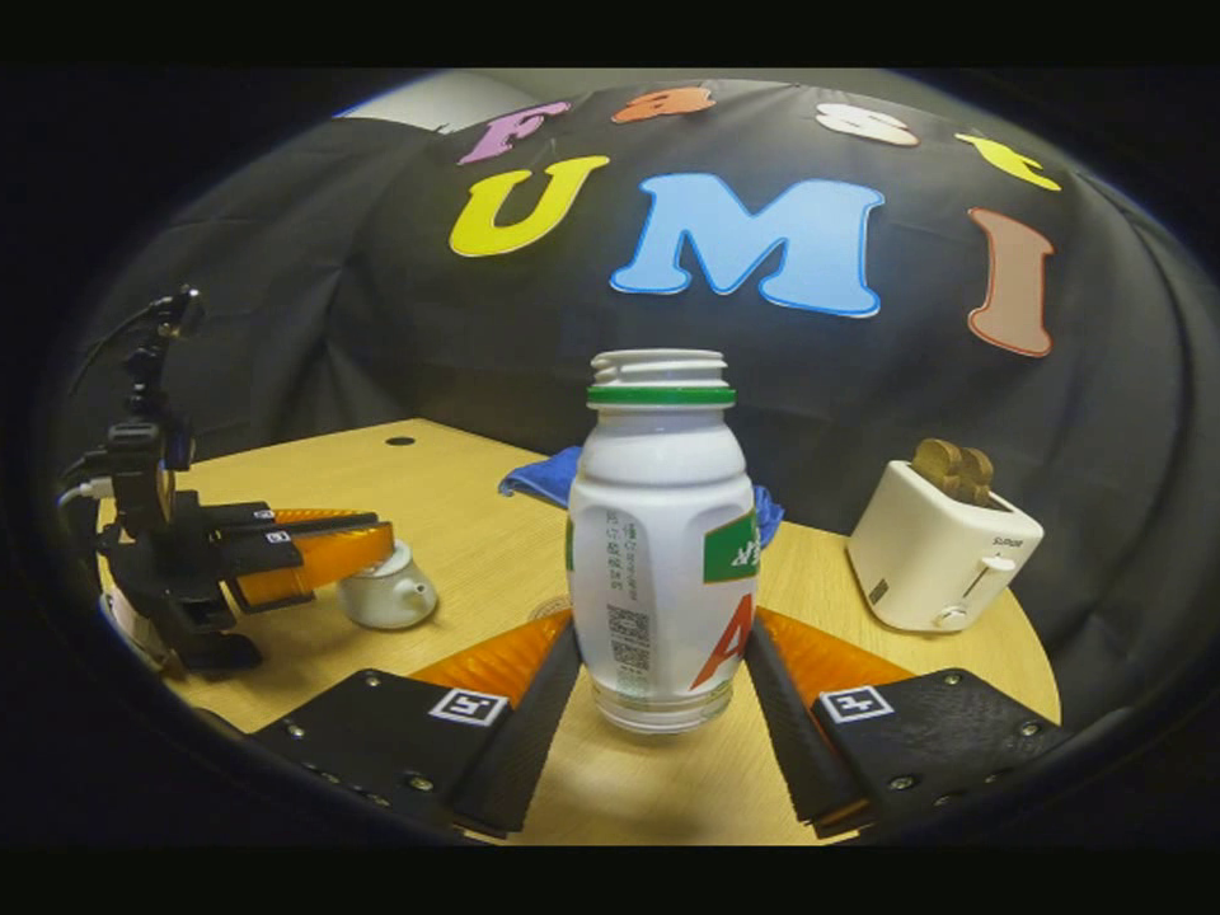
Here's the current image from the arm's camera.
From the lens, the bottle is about 0.097 m away.
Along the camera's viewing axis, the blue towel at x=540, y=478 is 0.498 m out.
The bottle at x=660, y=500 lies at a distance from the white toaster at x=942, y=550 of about 0.291 m.
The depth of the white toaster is 0.268 m.
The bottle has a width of 0.052 m.
